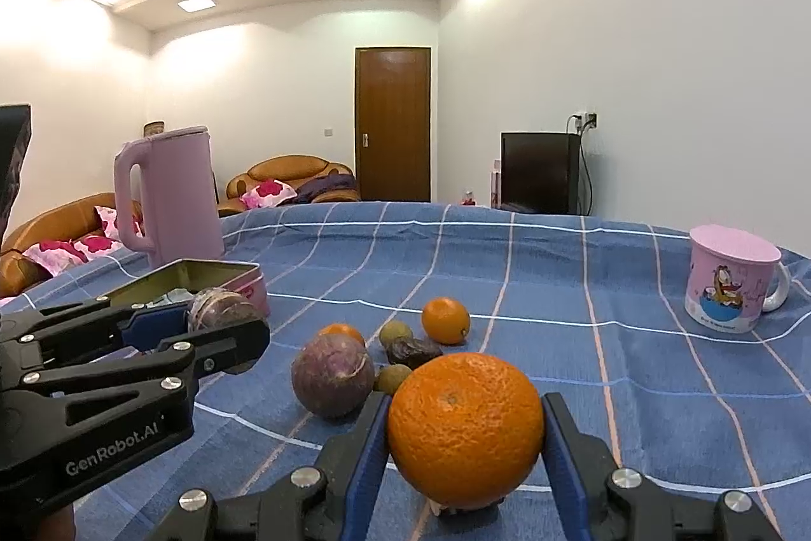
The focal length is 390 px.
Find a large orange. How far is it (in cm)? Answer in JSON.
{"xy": [466, 415], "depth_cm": 9.7}
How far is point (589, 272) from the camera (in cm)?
43.4
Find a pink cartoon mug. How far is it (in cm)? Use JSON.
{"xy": [735, 263], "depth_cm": 29.0}
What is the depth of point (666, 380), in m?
0.253
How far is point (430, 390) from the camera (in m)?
0.105
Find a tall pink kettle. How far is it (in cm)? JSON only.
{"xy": [177, 180], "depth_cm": 44.4}
